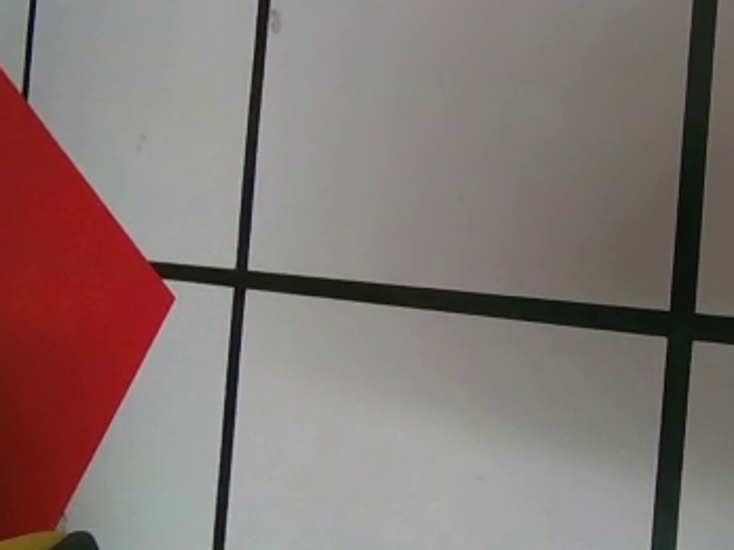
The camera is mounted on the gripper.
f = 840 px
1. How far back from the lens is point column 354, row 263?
approximately 0.165 meters
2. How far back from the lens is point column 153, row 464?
approximately 0.204 meters
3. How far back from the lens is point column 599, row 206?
approximately 0.130 meters
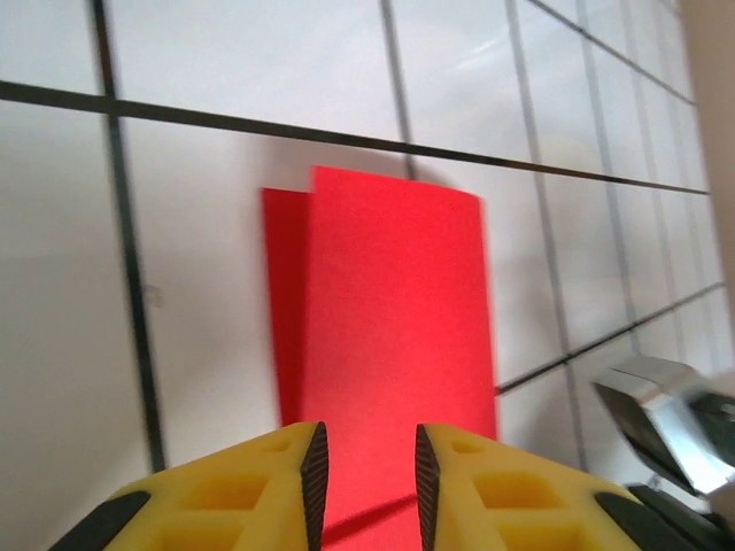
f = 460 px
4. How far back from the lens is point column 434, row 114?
approximately 0.183 meters
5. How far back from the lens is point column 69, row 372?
approximately 0.091 meters
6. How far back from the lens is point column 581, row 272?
approximately 0.257 meters
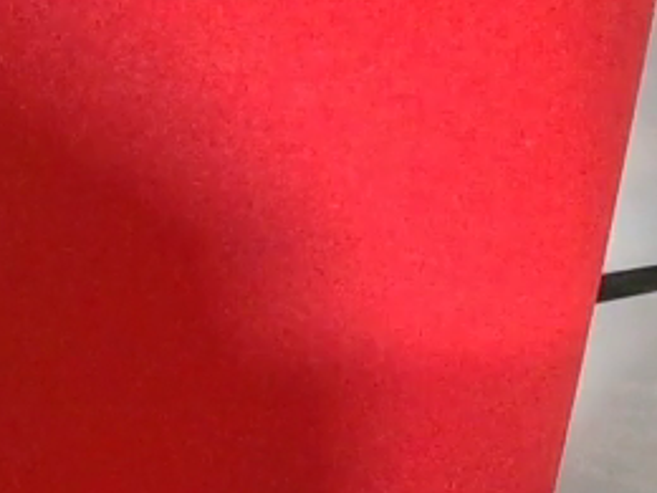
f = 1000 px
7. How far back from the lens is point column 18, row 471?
approximately 0.074 meters
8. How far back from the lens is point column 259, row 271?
approximately 0.088 meters
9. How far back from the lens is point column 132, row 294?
approximately 0.079 meters
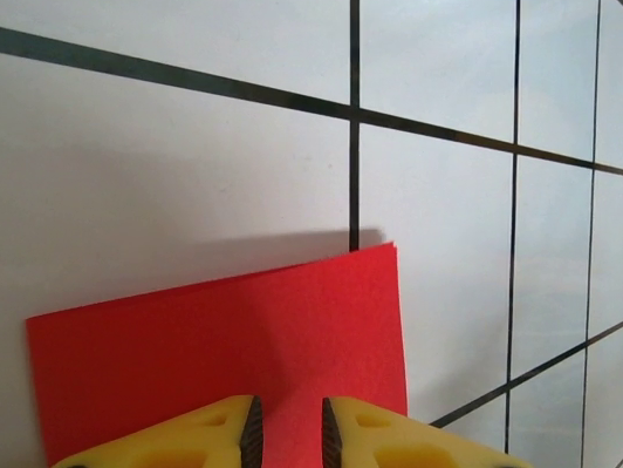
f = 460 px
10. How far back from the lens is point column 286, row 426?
approximately 0.107 meters
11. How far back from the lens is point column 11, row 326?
approximately 0.071 meters
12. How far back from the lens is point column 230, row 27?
approximately 0.099 meters
